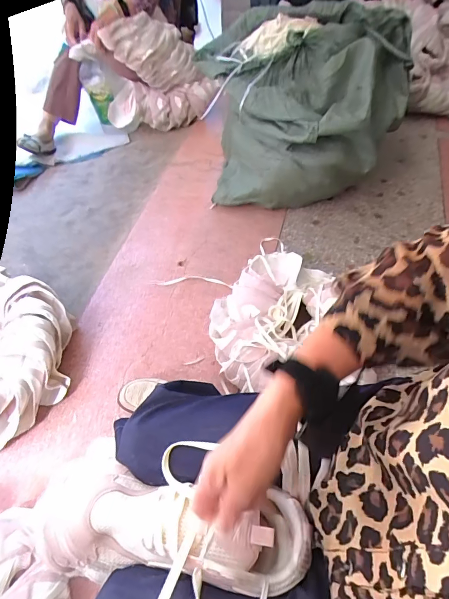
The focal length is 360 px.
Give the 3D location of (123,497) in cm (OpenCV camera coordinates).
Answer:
(-10.8, 21.3, 38.8)

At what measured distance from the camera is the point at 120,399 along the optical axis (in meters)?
0.844

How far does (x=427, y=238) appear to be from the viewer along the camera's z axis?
0.296 m

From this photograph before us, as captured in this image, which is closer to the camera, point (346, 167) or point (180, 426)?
point (180, 426)

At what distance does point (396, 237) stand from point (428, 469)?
4.089 ft

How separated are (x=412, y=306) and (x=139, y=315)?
0.868 meters

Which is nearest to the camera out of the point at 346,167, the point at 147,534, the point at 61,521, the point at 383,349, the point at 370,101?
the point at 383,349

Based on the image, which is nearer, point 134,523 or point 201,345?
point 134,523

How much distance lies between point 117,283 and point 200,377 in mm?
429

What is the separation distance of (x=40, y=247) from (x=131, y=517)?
1.167 metres

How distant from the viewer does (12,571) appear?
637 mm

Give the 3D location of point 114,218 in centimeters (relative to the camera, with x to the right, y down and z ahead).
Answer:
(-40.6, -29.7, 134.1)

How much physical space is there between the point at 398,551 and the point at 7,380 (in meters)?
0.855

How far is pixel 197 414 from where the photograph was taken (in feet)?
1.410

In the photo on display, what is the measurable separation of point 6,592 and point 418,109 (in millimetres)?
2096

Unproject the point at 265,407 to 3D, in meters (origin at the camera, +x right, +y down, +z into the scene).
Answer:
(0.033, 0.087, 0.291)

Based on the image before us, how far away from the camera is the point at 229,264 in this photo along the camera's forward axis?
1.217 m

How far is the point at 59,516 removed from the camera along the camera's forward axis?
0.394 m

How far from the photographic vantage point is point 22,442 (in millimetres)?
855

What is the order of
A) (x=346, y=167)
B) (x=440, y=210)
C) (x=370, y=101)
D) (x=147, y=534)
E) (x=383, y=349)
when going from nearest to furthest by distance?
(x=383, y=349)
(x=147, y=534)
(x=370, y=101)
(x=346, y=167)
(x=440, y=210)

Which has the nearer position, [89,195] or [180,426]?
[180,426]

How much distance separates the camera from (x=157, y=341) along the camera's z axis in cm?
101.5

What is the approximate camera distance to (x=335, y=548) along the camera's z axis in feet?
1.018
